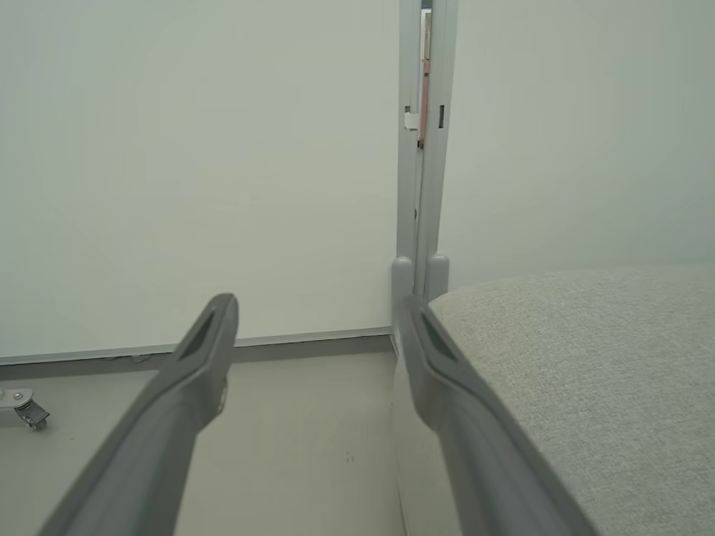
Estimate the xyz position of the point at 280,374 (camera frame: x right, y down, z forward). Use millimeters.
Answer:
(-161, 222, 818)

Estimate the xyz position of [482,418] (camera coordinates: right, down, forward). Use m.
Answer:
(0.022, 0.027, 0.074)

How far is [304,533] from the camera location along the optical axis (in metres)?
0.54

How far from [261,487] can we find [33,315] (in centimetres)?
57.0

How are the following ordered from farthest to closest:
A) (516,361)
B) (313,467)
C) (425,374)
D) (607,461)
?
(313,467) > (516,361) > (607,461) > (425,374)

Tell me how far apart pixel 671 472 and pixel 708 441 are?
0.118 ft

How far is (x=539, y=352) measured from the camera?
0.35 m

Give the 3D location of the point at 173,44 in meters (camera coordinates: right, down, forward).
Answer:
(-0.273, -0.334, 0.566)

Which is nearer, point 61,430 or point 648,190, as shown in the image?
point 61,430

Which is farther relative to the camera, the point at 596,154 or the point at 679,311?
the point at 596,154

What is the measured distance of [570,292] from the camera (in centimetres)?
42.6

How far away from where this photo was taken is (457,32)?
24.46 inches

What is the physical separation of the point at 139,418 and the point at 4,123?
772 mm

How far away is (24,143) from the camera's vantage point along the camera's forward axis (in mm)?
585

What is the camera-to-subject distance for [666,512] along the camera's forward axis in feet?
0.75

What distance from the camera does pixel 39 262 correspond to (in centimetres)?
67.4

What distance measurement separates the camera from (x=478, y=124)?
68.5 cm

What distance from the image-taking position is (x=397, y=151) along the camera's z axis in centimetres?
68.8

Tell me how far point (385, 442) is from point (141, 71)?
2.324 feet

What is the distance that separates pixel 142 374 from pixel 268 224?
17.57 inches

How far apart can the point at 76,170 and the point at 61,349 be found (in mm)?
396

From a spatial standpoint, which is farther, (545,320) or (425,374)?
(545,320)

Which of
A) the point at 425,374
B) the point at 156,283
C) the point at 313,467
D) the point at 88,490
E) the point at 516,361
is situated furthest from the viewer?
the point at 156,283
